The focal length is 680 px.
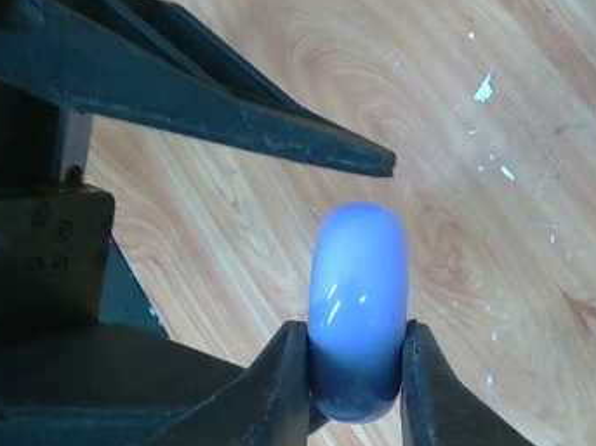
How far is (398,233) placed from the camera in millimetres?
141

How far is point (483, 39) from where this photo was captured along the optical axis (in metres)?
0.32

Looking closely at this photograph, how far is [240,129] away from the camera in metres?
0.14

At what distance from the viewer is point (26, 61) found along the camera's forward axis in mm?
128

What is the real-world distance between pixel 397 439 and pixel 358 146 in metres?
0.23

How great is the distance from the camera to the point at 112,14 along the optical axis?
0.16 meters

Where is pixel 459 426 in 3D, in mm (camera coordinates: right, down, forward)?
(21, 27, 86)

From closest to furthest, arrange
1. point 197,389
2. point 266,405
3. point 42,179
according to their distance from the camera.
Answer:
1. point 266,405
2. point 197,389
3. point 42,179

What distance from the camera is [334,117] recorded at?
0.36 meters

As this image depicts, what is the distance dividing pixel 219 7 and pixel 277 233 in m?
0.13

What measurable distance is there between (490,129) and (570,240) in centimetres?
6.6

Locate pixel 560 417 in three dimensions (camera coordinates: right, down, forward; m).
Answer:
(0.122, 0.091, 0.300)

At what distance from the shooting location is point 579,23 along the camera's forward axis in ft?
0.99

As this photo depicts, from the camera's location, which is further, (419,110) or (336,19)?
(336,19)

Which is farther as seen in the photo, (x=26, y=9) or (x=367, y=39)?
(x=367, y=39)

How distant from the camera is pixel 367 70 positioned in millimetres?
352

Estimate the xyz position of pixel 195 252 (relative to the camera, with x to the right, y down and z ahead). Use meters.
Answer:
(-0.057, 0.017, 0.398)

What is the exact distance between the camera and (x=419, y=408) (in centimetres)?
9.5

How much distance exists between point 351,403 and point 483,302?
20.2cm

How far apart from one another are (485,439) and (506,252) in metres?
0.25

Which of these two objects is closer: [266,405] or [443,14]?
[266,405]

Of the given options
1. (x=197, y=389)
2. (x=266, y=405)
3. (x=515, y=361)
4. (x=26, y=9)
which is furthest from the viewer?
(x=515, y=361)

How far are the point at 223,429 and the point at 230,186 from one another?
0.999 feet
